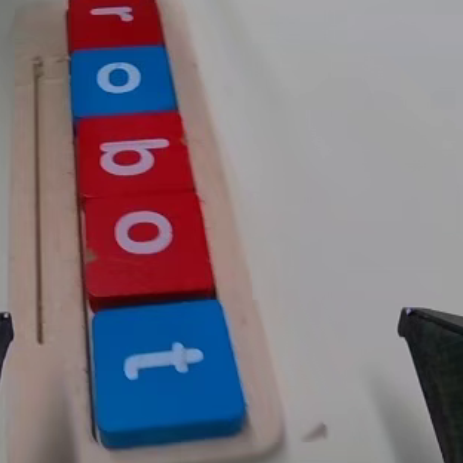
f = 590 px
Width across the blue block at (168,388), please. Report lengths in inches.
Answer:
Looks like 1.3 in.
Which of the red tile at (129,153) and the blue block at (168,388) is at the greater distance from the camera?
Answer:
Farther: the red tile
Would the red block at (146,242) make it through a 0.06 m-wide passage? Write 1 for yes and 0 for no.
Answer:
1
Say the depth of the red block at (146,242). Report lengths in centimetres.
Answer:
About 15.4 cm.
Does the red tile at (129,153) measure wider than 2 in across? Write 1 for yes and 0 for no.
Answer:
0
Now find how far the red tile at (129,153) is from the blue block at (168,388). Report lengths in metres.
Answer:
Around 0.071 m.
